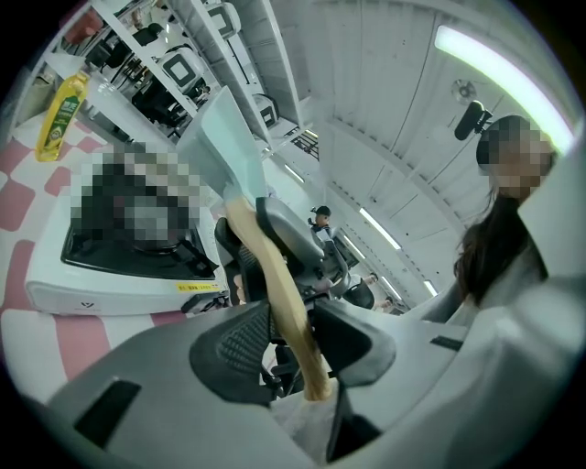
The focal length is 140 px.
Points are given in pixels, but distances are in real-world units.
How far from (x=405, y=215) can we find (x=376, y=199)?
72.3 cm

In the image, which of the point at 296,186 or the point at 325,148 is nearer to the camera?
the point at 325,148

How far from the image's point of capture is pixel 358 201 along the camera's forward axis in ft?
11.590

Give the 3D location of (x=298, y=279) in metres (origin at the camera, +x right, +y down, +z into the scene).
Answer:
(0.007, 0.046, 0.137)

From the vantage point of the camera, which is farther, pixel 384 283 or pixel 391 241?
pixel 384 283

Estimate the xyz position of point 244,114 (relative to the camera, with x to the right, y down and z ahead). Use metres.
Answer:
(-0.501, -1.273, 1.145)

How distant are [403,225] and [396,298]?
3.161 meters

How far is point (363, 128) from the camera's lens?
1741mm

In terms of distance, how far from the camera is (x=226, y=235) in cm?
11.0

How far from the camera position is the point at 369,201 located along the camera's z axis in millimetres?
3058

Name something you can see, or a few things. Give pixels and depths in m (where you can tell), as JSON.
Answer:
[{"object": "handle", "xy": [274, 284], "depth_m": 0.088}, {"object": "pan", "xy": [225, 151]}]

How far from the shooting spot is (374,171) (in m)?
2.265

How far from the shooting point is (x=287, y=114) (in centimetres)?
132.3

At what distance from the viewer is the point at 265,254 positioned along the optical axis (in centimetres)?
9.3

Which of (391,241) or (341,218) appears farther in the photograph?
(341,218)

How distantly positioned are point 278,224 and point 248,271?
51 mm

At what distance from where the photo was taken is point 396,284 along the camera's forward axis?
4.060 m

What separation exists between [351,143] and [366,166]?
1.744 ft
